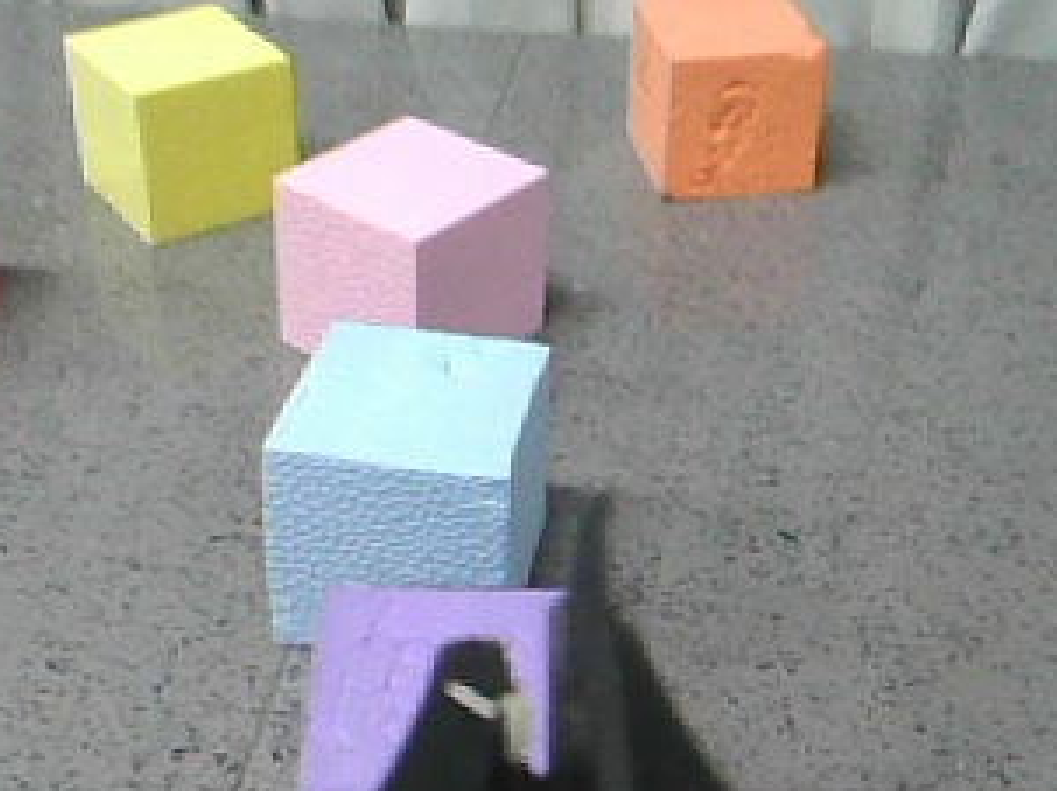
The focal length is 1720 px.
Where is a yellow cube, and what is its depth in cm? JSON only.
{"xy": [183, 96], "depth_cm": 59.1}
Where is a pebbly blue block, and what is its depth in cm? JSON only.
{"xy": [407, 435], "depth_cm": 41.2}
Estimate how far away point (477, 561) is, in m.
0.410
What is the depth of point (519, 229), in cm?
53.2
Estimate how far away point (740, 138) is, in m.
0.633
